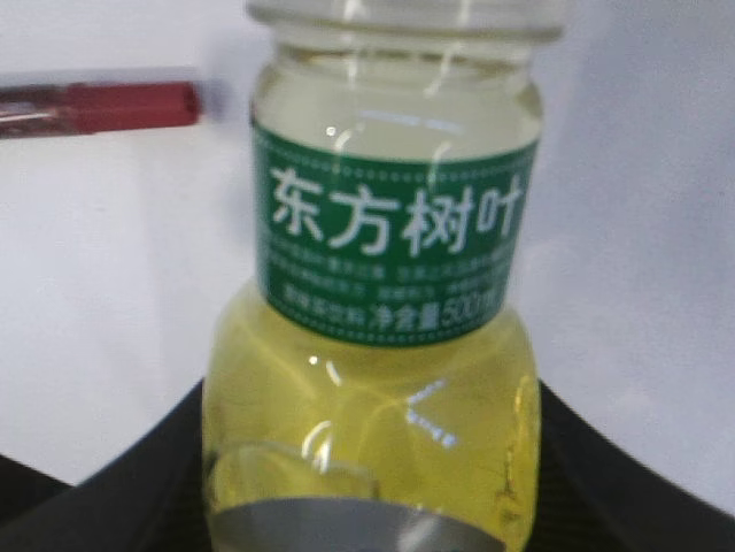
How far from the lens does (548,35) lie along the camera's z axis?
5.62 inches

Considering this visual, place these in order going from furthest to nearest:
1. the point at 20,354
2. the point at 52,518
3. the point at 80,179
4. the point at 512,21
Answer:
the point at 20,354, the point at 80,179, the point at 512,21, the point at 52,518

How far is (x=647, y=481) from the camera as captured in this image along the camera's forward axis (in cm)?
7.4

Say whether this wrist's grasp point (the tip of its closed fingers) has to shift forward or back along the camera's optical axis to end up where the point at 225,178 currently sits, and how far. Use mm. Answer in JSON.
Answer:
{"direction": "forward", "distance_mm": 44}

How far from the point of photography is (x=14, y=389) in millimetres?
205

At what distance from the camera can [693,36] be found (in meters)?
0.140

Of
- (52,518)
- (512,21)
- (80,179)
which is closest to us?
(52,518)

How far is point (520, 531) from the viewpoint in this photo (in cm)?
9.3

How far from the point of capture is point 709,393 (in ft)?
0.602

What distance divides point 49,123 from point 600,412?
0.188 meters

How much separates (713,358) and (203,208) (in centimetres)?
16.4

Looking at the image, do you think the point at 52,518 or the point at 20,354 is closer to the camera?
the point at 52,518

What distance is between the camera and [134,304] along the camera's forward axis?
0.609 ft

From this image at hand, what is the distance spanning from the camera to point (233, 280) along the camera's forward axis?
17.9 centimetres

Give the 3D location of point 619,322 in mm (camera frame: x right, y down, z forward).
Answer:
(77, 21, 176)

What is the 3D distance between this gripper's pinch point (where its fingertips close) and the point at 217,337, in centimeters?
8.2

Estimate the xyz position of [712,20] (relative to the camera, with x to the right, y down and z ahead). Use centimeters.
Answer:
(8.4, -5.7, 13.9)

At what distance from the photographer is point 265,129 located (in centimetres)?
15.6

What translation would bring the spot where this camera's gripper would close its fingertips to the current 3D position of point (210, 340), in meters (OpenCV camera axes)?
(-0.052, 0.004, 0.069)

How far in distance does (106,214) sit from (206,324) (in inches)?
1.82

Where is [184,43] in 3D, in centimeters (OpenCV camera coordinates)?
(-4.9, -5.5, 14.9)

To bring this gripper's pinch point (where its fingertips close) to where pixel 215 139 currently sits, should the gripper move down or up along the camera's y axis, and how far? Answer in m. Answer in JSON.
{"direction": "up", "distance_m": 0.058}

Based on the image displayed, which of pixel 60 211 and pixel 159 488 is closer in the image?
pixel 159 488

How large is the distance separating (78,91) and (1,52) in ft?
0.090

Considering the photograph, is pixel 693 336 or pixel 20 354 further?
pixel 20 354

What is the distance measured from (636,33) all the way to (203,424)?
0.439 feet

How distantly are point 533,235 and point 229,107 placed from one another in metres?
0.094
